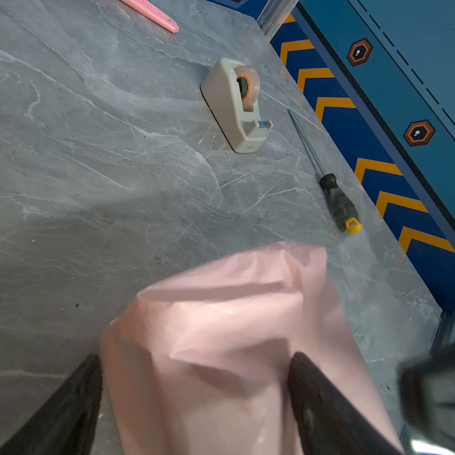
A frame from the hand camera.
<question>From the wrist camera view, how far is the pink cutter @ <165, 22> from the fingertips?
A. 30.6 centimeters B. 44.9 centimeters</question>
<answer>B</answer>
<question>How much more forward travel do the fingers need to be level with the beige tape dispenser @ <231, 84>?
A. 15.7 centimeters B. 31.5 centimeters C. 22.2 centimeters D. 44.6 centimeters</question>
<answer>B</answer>
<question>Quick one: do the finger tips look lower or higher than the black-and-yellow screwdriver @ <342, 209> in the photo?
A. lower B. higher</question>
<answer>A</answer>
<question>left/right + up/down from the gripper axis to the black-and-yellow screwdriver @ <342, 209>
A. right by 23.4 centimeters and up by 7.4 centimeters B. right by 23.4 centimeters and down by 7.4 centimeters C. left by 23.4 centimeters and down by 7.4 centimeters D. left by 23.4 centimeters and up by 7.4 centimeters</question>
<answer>B</answer>
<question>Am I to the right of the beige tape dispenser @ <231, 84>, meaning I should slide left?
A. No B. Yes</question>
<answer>A</answer>
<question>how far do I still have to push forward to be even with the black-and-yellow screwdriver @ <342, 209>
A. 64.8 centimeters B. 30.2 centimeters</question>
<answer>B</answer>
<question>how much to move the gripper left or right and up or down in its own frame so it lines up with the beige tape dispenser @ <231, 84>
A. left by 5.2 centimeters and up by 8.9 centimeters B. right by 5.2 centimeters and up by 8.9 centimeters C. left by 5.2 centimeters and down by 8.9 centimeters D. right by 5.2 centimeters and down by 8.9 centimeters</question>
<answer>B</answer>
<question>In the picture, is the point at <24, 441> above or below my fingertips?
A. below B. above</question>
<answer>A</answer>
